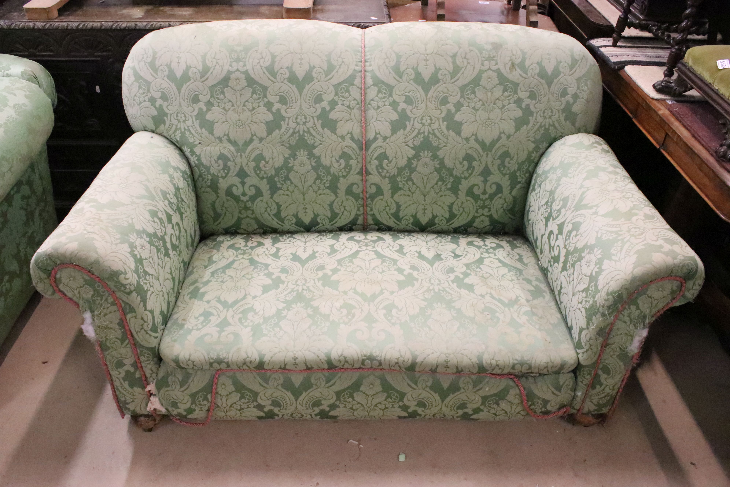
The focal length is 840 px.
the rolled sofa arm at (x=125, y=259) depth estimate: 1.99 metres
